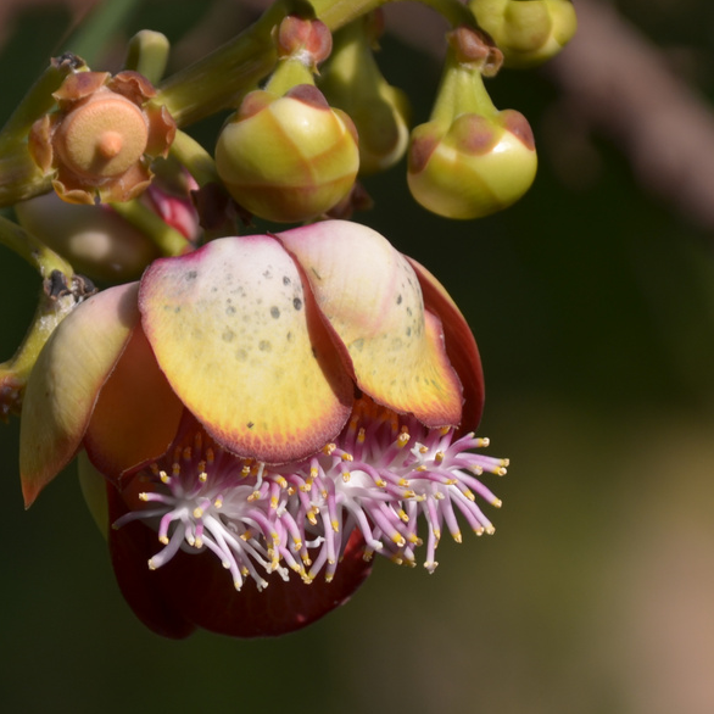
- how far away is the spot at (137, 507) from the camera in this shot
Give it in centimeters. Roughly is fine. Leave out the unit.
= 27
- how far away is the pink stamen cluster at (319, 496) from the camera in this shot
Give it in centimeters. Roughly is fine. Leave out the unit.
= 26
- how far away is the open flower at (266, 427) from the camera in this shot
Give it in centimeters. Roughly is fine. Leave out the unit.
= 24
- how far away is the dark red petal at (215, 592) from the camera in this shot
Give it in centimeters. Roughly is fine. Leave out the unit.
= 29
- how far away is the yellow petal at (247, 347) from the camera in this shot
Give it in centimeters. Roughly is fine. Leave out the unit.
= 24
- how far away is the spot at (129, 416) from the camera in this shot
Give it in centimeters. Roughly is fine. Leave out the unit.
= 26
